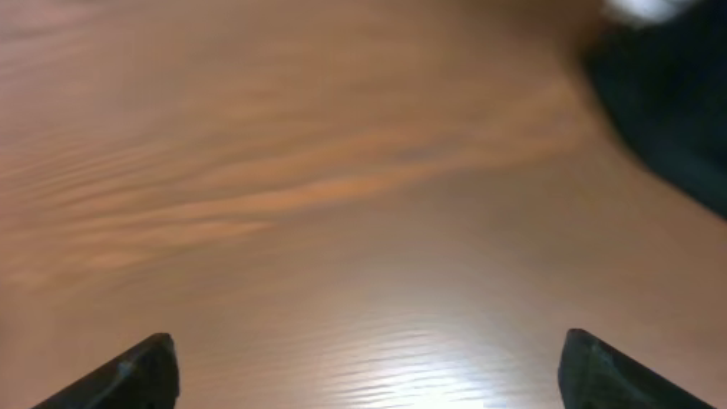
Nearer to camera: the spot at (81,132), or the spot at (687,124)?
the spot at (687,124)
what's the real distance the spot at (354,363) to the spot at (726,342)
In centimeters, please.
approximately 20.3 centimetres
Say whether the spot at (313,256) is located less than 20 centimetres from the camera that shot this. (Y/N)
N
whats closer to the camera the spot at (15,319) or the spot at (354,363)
the spot at (354,363)
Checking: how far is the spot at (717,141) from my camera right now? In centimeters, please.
approximately 23.0 centimetres
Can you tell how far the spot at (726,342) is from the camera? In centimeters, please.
approximately 23.3 centimetres
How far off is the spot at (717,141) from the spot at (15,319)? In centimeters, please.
approximately 52.6 centimetres
